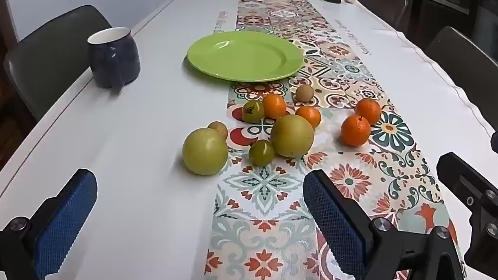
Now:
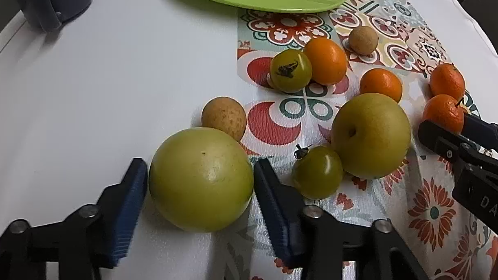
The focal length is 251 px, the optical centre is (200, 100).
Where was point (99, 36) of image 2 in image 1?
[147, 95]
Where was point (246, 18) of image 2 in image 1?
[234, 87]
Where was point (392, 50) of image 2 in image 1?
[330, 97]
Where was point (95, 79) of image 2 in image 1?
[149, 117]
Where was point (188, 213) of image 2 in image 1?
[199, 156]
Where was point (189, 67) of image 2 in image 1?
[200, 112]
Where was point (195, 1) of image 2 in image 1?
[204, 77]
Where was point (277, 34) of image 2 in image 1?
[251, 95]
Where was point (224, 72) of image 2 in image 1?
[219, 114]
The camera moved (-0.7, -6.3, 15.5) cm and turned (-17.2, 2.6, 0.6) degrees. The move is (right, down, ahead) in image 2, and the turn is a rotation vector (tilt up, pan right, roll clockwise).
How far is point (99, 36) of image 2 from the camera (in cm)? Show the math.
Same point in image 1: (147, 95)
Lens distortion: too large to triangulate
Depth ≈ 21.9 cm
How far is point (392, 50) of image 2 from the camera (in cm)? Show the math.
Same point in image 1: (330, 97)
Lens distortion: too large to triangulate
Depth ≈ 20.0 cm
